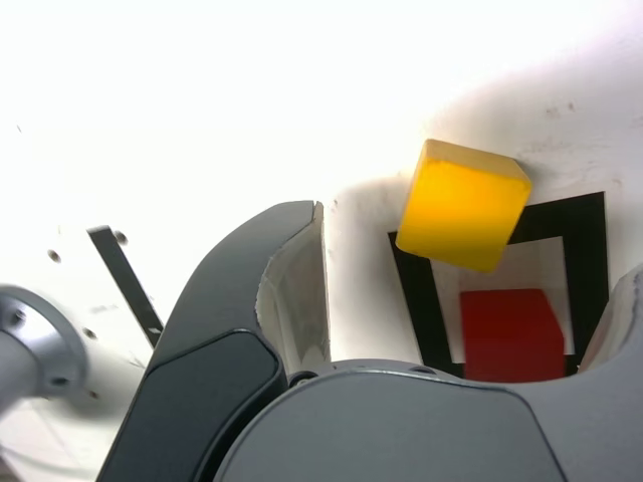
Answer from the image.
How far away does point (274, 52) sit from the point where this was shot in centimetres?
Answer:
I'd say 18.1 cm.
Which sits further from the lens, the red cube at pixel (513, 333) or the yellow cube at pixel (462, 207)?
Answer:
The red cube, by depth.
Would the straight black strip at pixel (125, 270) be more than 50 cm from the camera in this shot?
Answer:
No
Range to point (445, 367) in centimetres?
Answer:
Maybe 23.1 cm.
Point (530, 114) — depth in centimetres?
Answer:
Maybe 16.6 cm.
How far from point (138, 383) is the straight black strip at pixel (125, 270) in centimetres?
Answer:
~10.5 cm
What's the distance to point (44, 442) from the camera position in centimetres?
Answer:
About 38.8 cm.
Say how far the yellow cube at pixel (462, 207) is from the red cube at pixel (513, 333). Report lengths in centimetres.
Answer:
Approximately 6.7 cm.
